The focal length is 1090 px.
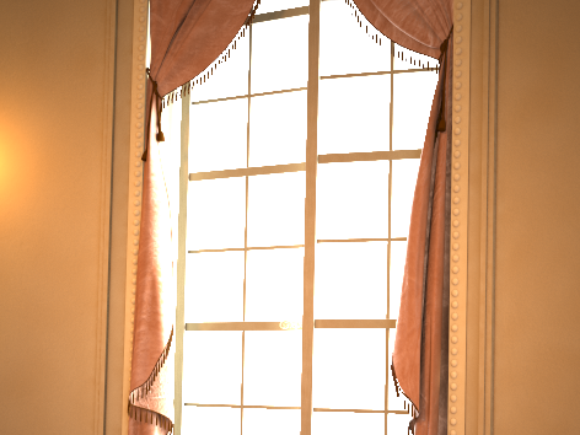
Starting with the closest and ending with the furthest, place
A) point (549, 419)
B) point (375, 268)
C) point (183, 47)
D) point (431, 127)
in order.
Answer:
point (549, 419), point (431, 127), point (375, 268), point (183, 47)

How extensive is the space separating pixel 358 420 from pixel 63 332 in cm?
126

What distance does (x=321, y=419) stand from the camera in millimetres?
3995

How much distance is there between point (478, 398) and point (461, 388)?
88 mm

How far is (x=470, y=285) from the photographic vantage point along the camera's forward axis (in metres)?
3.59

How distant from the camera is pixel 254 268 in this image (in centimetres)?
435

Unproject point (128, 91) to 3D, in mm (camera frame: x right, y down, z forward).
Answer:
(-646, -498, 4438)

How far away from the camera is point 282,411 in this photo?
4199mm

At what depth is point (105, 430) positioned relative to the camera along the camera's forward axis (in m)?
4.25

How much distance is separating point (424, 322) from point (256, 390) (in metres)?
0.92

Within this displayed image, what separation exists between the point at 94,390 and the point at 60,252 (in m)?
0.57

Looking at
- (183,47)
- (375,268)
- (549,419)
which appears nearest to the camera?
(549,419)

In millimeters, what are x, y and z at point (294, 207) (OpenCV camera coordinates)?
(17, -38, 4305)

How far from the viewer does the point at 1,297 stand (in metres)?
4.43

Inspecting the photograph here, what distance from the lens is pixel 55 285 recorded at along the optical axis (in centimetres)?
439

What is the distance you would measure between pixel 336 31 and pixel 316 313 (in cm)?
107

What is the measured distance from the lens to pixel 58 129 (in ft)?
14.7

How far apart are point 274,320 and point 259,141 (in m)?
0.72

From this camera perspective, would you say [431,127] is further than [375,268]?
No

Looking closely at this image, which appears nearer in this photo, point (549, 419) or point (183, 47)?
point (549, 419)

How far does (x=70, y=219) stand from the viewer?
14.5 ft

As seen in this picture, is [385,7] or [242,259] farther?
[242,259]

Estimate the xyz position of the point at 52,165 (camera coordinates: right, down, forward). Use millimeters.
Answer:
(-965, -208, 4474)
